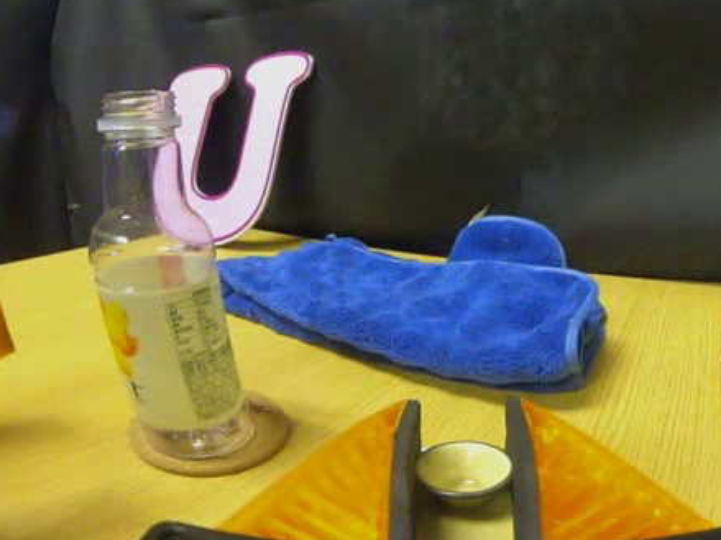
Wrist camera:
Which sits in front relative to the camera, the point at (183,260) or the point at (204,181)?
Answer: The point at (183,260)
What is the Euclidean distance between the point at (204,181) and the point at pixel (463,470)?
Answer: 77.5 cm
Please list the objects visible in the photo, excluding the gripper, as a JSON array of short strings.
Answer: ["bottle", "round coaster", "letter U", "folded cloth", "rounded blue object", "small round dish"]
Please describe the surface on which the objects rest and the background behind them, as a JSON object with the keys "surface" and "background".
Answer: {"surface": "light yellowish wood-grain tabletop", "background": "black sheet-like material"}
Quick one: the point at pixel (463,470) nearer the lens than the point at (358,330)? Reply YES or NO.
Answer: YES
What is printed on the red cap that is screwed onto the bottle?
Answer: The bottle has no red cap, as its mouth is open.
